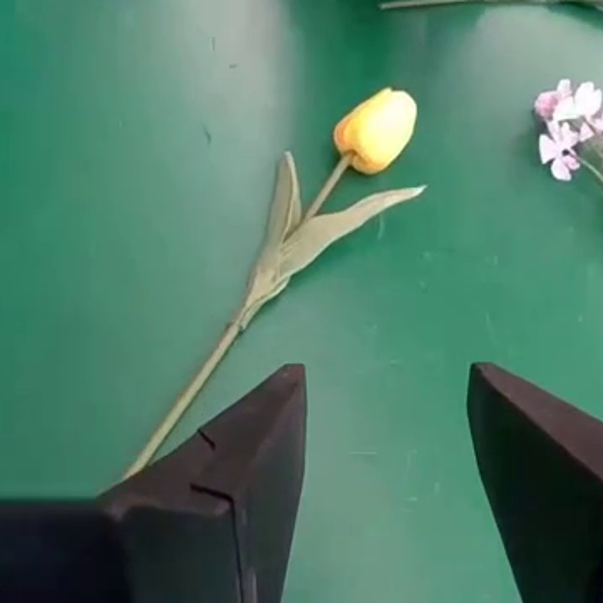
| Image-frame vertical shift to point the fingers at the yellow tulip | up |
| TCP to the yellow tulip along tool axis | 0.19 meters |
